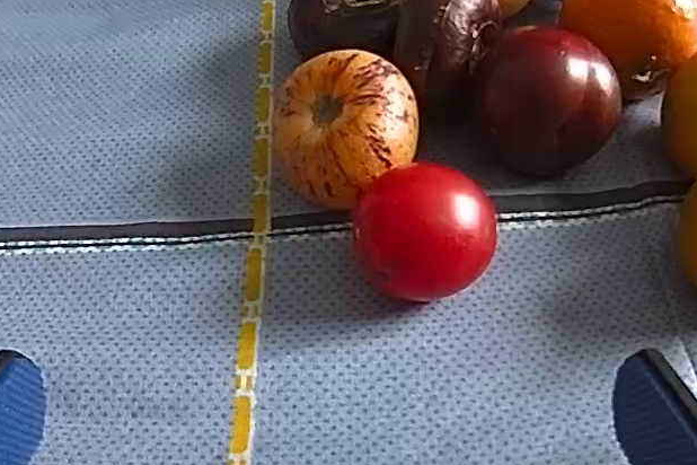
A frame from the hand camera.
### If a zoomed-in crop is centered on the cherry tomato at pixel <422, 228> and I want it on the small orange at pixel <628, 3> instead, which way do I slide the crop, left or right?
right

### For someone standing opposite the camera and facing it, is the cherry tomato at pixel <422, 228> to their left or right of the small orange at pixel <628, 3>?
right

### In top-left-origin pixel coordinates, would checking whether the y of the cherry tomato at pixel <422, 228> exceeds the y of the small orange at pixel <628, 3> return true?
yes

